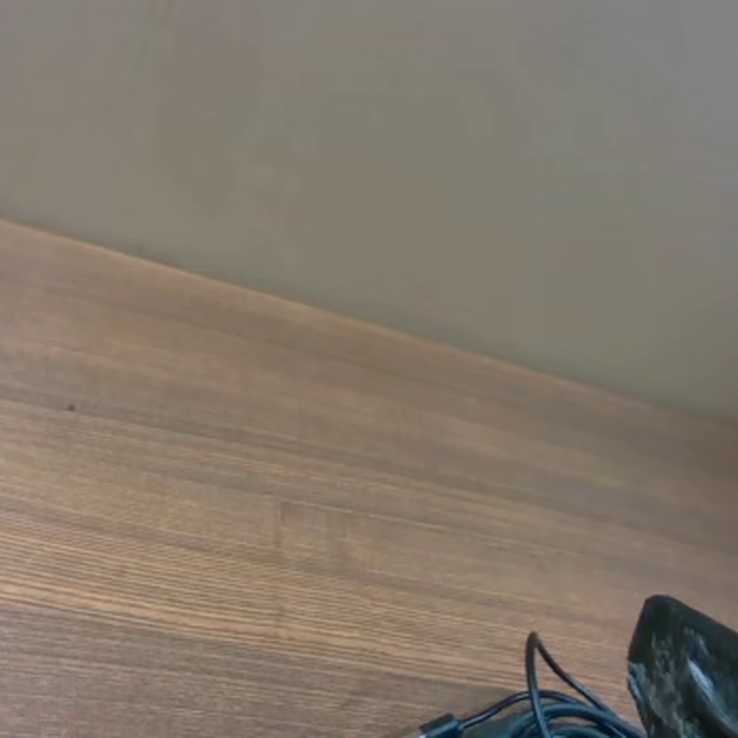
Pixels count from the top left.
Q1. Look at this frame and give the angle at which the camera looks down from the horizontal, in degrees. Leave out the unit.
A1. 26

